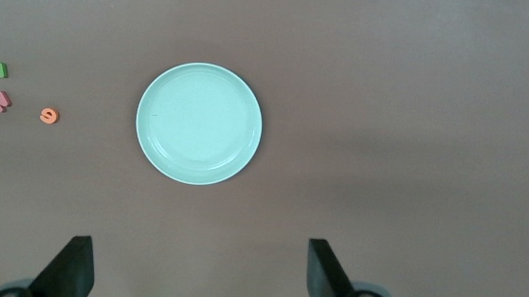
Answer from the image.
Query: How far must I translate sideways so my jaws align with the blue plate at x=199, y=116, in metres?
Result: Around 0.031 metres left.
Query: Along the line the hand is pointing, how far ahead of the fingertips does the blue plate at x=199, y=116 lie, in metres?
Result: Estimated 0.439 metres.
